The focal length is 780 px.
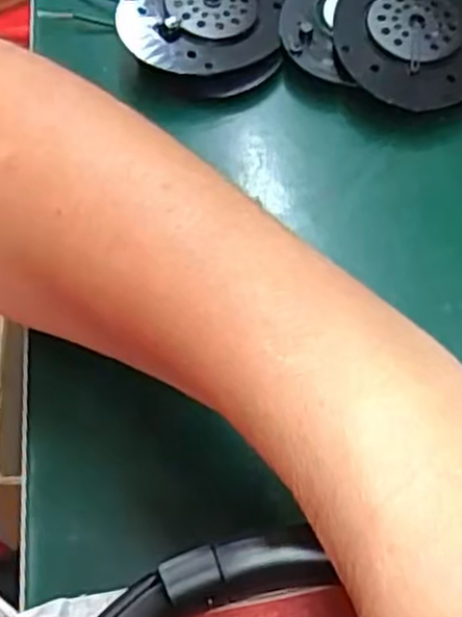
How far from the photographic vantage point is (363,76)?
0.328 metres

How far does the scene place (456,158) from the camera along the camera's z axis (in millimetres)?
314

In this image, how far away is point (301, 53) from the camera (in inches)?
13.39

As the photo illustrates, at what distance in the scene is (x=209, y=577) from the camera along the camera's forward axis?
7.96 inches

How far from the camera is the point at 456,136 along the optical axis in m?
0.319

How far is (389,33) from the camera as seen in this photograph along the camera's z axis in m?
0.332

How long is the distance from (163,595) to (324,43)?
0.245 metres

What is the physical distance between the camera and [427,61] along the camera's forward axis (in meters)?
0.330

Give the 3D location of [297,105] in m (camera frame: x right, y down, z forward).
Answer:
(0.029, -0.086, 0.336)

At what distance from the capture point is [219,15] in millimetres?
345

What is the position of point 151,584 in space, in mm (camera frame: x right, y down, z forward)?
(-20, 71, 196)

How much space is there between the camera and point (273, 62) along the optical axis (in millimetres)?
341

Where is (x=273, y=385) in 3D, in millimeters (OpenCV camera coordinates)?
(8, 15, 149)
